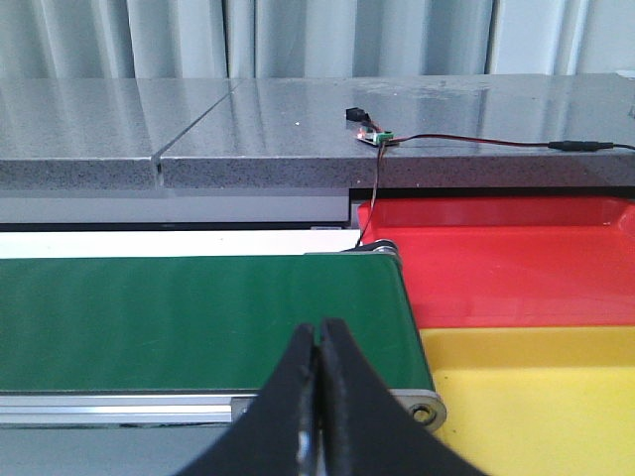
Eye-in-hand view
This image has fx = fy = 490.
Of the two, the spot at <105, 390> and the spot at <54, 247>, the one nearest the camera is the spot at <105, 390>.
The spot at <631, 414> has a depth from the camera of 33.2 cm.
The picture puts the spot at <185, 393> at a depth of 26.6 cm.
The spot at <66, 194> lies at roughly 59.8 cm from the camera.
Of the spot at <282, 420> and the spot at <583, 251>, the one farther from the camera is the spot at <583, 251>.
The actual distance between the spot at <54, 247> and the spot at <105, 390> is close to 37.1 cm.
